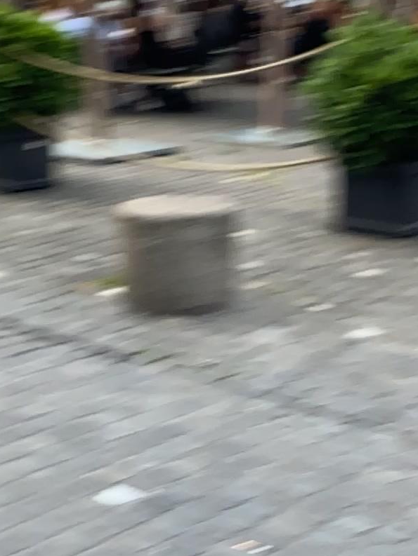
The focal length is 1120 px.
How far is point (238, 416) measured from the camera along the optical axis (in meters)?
3.54

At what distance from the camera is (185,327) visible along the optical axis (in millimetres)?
4402

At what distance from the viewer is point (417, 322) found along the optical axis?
4312mm

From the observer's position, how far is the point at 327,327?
430 cm

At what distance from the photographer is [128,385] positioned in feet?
12.5

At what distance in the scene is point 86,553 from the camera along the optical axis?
2.58 m

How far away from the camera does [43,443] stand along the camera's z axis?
3.27 m

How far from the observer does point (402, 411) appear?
3589 millimetres
